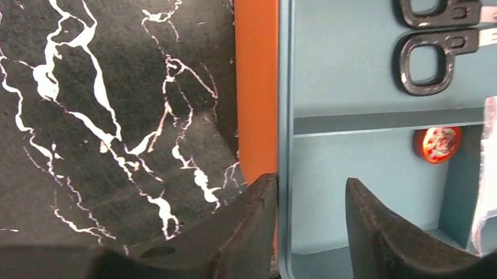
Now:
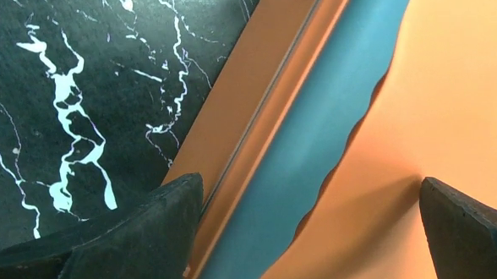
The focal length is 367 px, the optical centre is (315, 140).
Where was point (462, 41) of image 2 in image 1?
out of view
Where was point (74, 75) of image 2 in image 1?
out of view
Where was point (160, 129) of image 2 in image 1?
[157, 17]
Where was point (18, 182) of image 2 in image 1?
out of view
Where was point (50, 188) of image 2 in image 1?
[34, 70]
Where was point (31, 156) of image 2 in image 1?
[13, 30]
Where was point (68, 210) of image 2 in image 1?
[53, 98]
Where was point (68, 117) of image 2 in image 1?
out of view
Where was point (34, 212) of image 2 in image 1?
[16, 96]
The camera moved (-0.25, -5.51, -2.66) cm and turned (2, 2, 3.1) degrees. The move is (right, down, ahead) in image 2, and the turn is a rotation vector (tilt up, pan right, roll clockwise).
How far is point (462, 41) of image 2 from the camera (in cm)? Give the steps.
Same point in image 1: out of view, so can't triangulate
Depth ≈ 13.8 cm
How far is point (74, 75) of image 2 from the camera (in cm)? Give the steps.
Same point in image 1: out of view, so can't triangulate
Depth ≈ 22.1 cm
